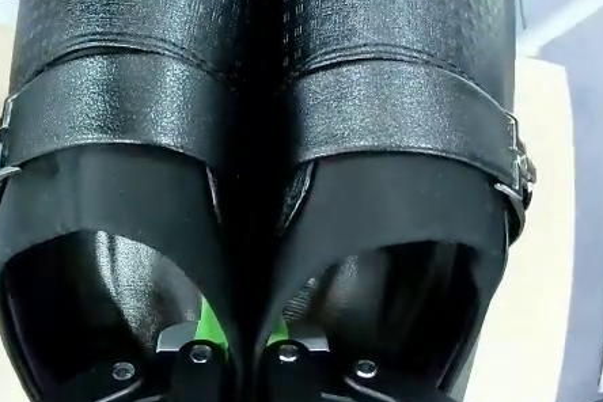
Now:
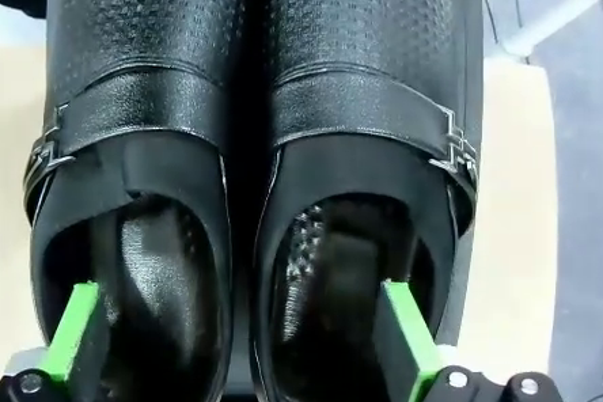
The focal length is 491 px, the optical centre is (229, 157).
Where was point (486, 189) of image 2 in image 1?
hidden
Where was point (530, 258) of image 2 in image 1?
[545, 268]
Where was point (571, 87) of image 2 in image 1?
[573, 90]
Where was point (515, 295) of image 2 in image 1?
[529, 307]
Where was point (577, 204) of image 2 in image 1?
[577, 209]
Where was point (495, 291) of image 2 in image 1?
[508, 302]
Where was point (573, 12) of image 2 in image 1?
[585, 13]
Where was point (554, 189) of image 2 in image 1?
[572, 195]
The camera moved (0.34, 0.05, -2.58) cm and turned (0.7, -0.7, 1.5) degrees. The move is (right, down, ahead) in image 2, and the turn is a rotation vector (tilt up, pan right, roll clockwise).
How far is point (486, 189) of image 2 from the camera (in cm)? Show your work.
Match in image 1: hidden, so can't triangulate
Depth by eye ≈ 30.2 cm
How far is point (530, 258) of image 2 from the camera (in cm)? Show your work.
Match in image 1: (545, 268)
Lens distortion: too large to triangulate
Depth by eye ≈ 29.5 cm
